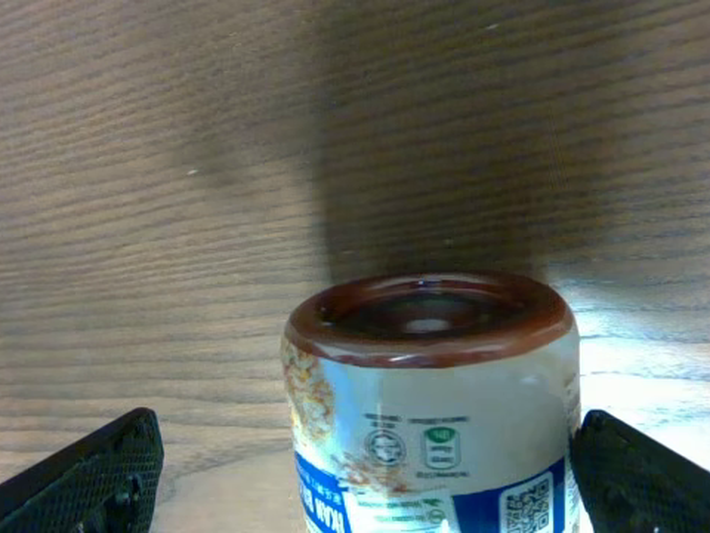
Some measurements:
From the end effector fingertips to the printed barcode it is 1.3 inches.
